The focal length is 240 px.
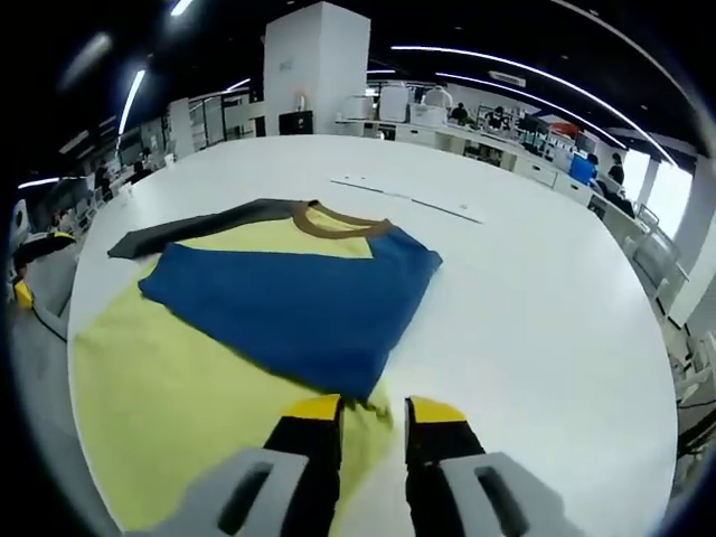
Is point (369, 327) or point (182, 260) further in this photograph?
point (182, 260)

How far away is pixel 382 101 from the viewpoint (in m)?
1.77

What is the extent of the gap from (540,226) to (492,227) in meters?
0.15

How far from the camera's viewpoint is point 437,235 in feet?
0.96

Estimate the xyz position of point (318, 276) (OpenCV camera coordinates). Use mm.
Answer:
(-48, -10, 216)

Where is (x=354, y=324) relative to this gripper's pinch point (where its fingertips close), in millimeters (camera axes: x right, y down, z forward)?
(-23, -27, 49)

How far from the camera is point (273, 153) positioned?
68.4 centimetres

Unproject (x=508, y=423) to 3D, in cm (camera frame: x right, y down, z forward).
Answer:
(9.5, 9.4, 12.2)

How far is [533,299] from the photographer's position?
0.21 meters

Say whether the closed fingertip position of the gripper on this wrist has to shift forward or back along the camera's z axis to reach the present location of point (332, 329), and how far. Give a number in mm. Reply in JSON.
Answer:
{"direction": "forward", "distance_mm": 46}

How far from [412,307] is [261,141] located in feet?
4.24

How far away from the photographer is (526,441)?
0.11 metres

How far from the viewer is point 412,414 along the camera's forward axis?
88 millimetres

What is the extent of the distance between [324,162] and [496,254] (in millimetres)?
483

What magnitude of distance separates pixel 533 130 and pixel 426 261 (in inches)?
232.51

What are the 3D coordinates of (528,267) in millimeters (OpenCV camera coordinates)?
(205, -25, 256)

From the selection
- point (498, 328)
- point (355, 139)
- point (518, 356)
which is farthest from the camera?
point (355, 139)

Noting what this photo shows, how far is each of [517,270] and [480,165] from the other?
63.0 centimetres

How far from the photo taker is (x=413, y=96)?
1763mm

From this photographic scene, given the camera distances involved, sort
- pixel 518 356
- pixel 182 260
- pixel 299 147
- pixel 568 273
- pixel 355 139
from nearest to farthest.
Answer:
pixel 518 356 < pixel 182 260 < pixel 568 273 < pixel 299 147 < pixel 355 139

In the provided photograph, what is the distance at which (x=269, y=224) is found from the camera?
288mm

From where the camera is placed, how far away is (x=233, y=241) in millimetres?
259

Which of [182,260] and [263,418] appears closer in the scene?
[263,418]

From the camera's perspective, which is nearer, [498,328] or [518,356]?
[518,356]

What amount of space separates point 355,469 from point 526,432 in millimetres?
118

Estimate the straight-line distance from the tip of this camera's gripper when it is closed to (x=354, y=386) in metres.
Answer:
0.03

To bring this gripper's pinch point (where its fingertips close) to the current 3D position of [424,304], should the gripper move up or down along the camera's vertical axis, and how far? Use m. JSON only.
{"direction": "up", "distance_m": 0.040}
